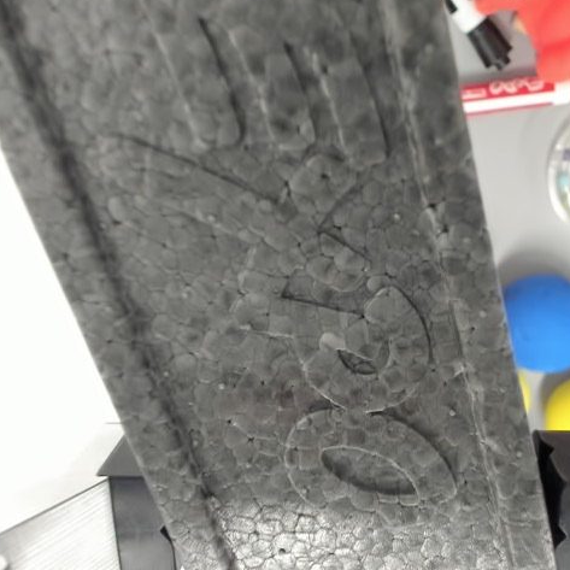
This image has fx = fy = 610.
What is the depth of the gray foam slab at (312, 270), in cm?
7.1
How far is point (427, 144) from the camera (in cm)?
6.5
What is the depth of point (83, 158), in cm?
6.8
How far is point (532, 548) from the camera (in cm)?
8.7
